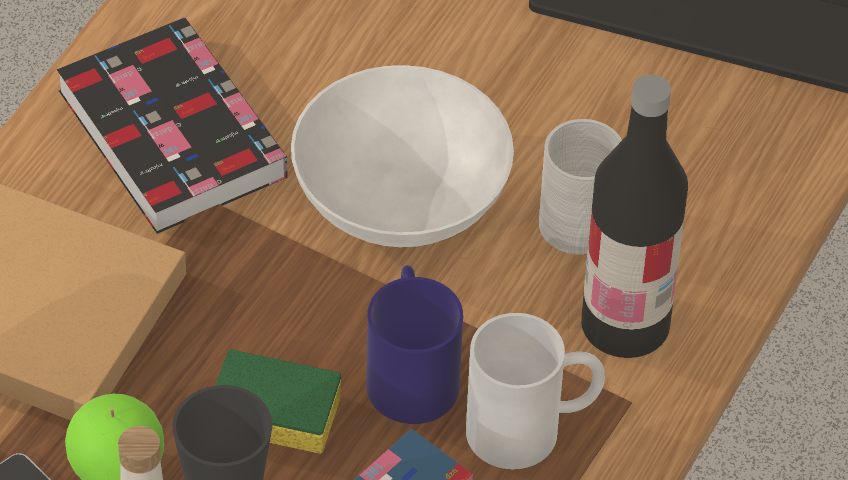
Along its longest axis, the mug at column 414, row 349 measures 0.13 meters.
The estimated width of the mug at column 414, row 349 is 0.08 meters.
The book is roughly 0.13 meters across.
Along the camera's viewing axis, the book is 3.00 meters out.
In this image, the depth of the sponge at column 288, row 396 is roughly 2.81 meters.
